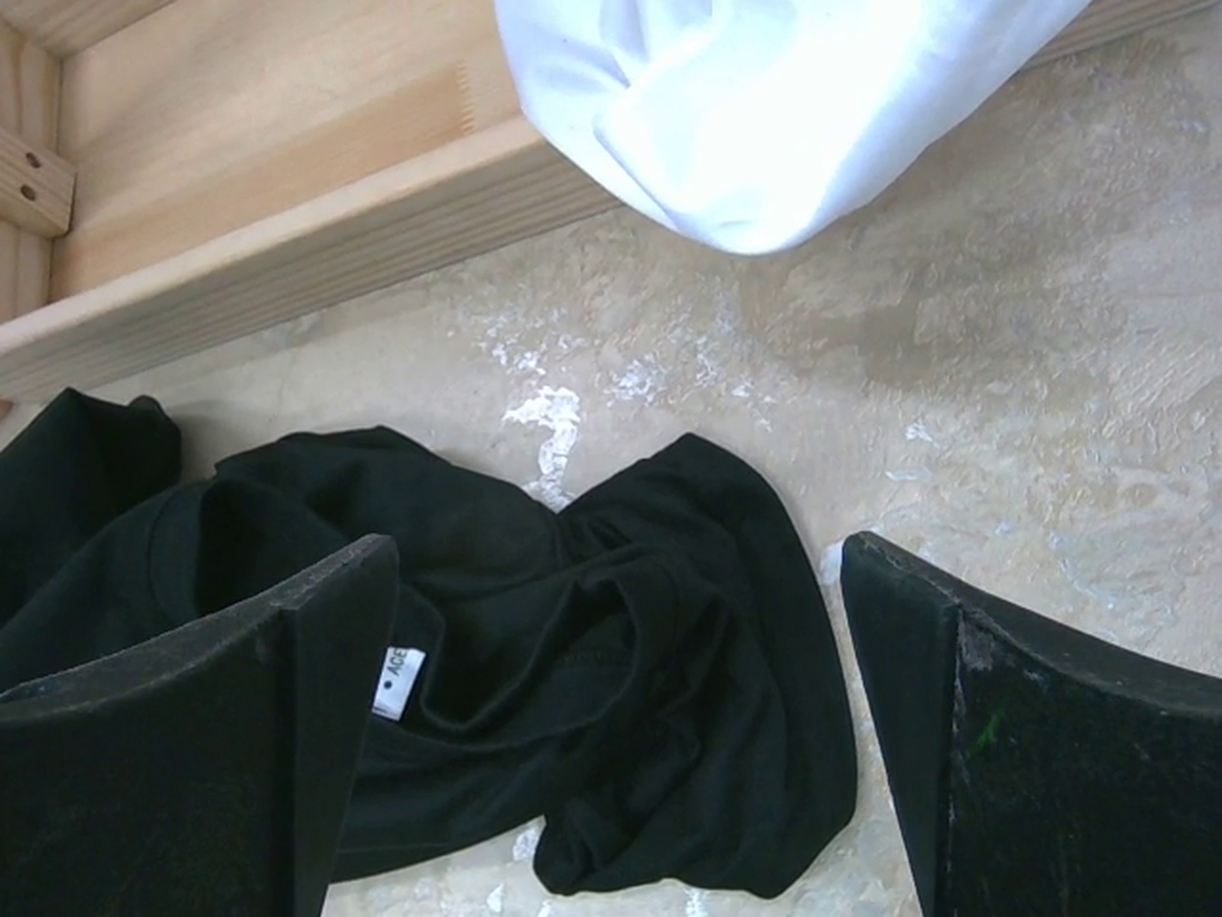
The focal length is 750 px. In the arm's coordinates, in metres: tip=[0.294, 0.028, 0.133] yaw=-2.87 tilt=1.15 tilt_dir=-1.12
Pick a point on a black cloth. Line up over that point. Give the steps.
Black cloth: pixel (631, 682)
Where the gripper would land: (744, 581)
Offset right in the picture ≈ -0.025 m
Offset up in the picture ≈ -0.031 m
Picture right, in the arm's axes = (cos(yaw), sin(yaw)) = (cos(-2.87), sin(-2.87)) = (-0.963, -0.268)
Picture up, in the arm's axes = (-sin(yaw), cos(yaw)) = (0.268, -0.963)
Move = offset right · picture right + offset up · picture up = -0.025 · (-0.963, -0.268) + (-0.031) · (0.268, -0.963) = (0.016, 0.037) m
New position = tip + move = (0.294, 0.028) + (0.016, 0.037) = (0.310, 0.065) m
Length of the move = √(0.016² + 0.037²) = 0.040 m
Lined up before the move (within 0.02 m)? 0.040 ≥ 0.02, so no
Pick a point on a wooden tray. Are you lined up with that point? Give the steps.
Wooden tray: pixel (281, 157)
Where the gripper would land: (744, 581)
Offset right in the picture ≈ -0.229 m
Offset up in the picture ≈ 0.219 m
Picture right, in the arm's axes = (cos(yaw), sin(yaw)) = (cos(-2.87), sin(-2.87)) = (-0.963, -0.268)
Picture up, in the arm's axes = (-sin(yaw), cos(yaw)) = (0.268, -0.963)
Move = offset right · picture right + offset up · picture up = -0.229 · (-0.963, -0.268) + 0.219 · (0.268, -0.963) = (0.279, -0.150) m
New position = tip + move = (0.294, 0.028) + (0.279, -0.150) = (0.573, -0.122) m
Length of the move = √(0.279² + (-0.150)²) = 0.317 m
Lined up (within 0.02 m)? 0.317 ≥ 0.02, so no
